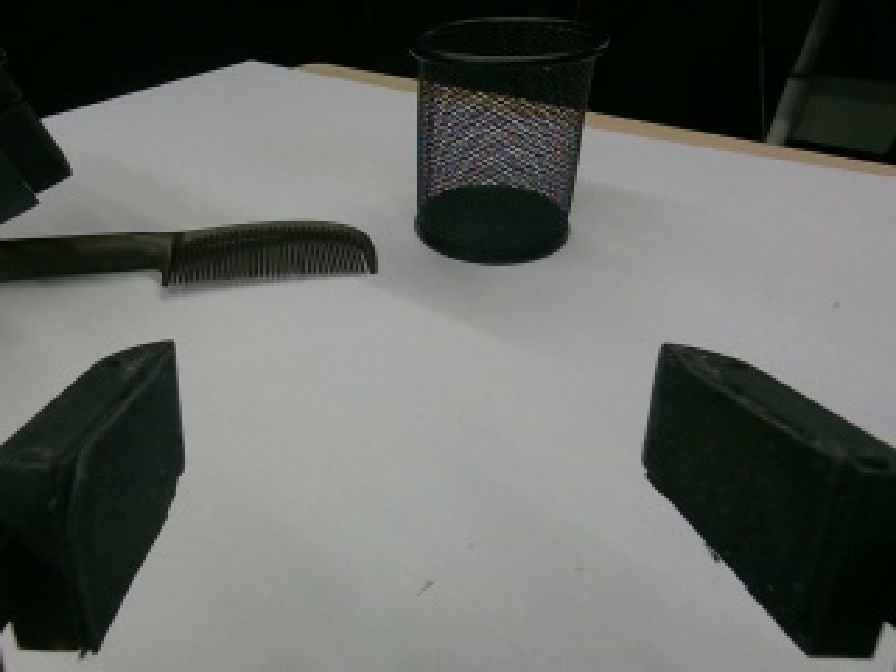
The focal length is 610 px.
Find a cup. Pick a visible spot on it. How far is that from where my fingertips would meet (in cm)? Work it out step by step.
Where the fingertips would meet: pixel (408, 370), depth ≈ 11.2 cm
Cup: pixel (502, 63), depth ≈ 24.5 cm
Forward = object depth − fingertip depth = 24.5 − 11.2 = 13.3 cm
Right of the fingertips ≈ 4.9 cm
Down from the fingertips ≈ -11.6 cm
Total distance = √(forward² + right² + down²) = √(13.3² + 4.9² + (-11.6)²) = 18.3 cm
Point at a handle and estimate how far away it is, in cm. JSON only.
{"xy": [26, 259], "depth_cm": 30.5}
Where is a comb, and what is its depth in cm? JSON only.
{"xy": [301, 247], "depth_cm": 31.6}
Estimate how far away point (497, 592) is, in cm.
16.8
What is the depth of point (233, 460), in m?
0.21
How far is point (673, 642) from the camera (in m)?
0.15
